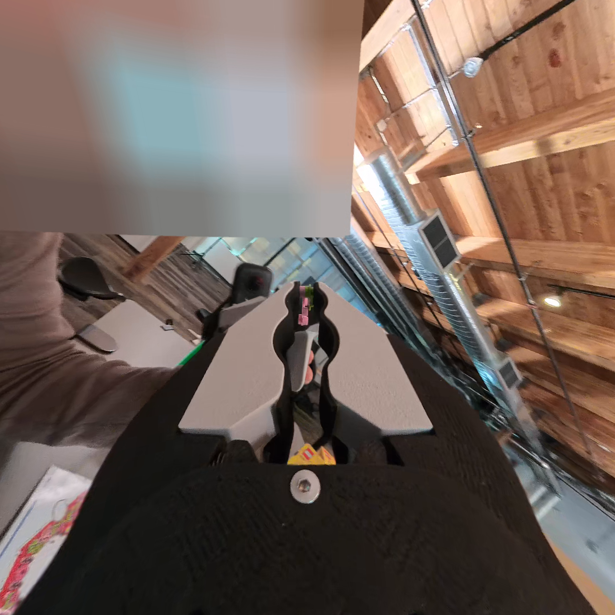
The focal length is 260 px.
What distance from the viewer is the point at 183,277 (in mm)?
4256

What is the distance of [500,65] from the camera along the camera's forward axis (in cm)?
193.8

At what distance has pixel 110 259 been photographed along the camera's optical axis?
276.1 centimetres

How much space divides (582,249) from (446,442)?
3429mm

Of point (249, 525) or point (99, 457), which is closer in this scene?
point (249, 525)

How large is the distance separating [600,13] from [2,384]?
2825mm

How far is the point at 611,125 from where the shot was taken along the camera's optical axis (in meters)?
1.431

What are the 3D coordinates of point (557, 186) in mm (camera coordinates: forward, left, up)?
(2229, -2162, 1045)

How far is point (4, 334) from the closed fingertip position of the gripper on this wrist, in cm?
31.8

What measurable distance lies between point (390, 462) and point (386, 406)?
13mm

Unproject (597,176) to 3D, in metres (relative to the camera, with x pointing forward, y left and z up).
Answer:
(1.972, -2.214, 0.998)

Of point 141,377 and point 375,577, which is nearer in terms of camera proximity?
point 375,577

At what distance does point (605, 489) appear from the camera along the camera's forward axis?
4.781m

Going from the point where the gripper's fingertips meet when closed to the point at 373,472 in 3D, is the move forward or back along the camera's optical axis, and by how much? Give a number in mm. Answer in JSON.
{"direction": "back", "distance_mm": 101}

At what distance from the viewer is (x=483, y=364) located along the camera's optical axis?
4121 mm

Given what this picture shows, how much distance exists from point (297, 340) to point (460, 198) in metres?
3.756

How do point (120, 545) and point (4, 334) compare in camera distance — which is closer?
point (120, 545)

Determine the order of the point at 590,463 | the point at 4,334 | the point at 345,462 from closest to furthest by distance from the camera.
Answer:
the point at 4,334 → the point at 345,462 → the point at 590,463

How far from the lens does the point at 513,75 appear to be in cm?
192.0

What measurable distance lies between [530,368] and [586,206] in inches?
121.38

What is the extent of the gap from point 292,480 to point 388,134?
3883 mm

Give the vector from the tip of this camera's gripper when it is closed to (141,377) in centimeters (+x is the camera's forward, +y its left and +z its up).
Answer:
(15.2, 19.7, -9.6)

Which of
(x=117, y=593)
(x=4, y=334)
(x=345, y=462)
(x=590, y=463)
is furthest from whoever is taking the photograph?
(x=590, y=463)

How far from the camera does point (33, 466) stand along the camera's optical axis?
289 mm

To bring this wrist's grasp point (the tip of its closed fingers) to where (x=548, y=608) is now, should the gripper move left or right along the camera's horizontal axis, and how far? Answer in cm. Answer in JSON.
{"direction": "right", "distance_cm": 3.5}

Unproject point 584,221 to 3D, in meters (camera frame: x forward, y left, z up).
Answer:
(2.267, -2.436, 0.753)

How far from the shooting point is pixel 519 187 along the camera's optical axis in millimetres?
2488
